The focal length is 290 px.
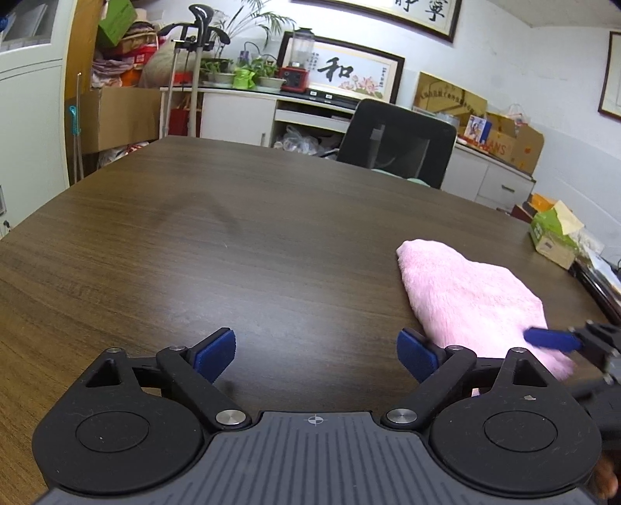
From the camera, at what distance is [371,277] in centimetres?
26.8

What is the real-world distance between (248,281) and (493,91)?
7.783ft

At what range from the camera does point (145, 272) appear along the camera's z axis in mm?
205

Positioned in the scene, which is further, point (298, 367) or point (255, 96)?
point (255, 96)

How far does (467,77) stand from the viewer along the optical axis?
63.36 inches

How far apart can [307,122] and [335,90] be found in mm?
581

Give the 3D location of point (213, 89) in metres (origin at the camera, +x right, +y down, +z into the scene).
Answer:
(-0.559, -0.918, 1.256)

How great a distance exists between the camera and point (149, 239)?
239 mm

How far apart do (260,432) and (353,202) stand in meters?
0.39

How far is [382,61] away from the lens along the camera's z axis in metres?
1.62

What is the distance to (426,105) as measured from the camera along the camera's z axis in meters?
1.75

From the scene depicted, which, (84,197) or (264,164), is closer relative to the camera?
(84,197)

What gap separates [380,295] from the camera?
9.79 inches

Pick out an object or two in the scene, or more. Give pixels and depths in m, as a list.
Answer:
- towel (466,294): 0.229 m
- black office chair (396,141): 1.079 m
- green tissue box (553,237): 0.433 m

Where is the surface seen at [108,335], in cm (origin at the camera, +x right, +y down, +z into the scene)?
(-13.9, 4.8, 14.9)

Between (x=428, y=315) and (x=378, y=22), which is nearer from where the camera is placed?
(x=428, y=315)

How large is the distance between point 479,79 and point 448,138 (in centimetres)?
128.2

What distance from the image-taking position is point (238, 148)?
53.7cm
